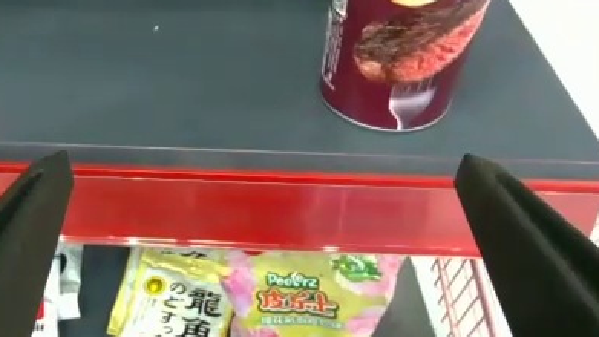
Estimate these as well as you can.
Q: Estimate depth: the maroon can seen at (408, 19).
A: 8.3 inches
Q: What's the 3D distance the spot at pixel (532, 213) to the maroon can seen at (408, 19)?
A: 4.9 inches
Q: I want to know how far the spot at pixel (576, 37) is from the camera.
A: 92.5 inches
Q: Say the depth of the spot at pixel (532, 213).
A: 4.3 inches
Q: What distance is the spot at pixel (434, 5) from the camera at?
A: 8.2 inches
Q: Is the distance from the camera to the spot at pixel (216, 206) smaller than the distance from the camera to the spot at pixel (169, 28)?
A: yes
